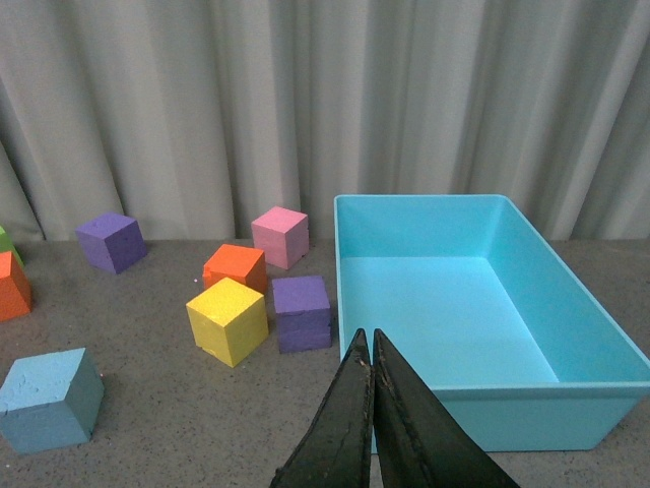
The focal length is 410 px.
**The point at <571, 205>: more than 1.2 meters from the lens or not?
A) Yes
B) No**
B

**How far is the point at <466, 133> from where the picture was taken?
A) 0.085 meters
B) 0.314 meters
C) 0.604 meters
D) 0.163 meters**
C

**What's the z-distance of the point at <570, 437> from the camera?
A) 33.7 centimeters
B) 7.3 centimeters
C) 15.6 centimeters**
A

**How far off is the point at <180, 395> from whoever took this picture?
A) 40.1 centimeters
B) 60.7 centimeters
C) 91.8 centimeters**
A

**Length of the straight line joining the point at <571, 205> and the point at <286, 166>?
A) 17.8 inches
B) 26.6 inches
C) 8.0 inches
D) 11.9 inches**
A

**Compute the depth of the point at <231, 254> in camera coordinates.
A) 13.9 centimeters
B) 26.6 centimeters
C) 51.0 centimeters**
C

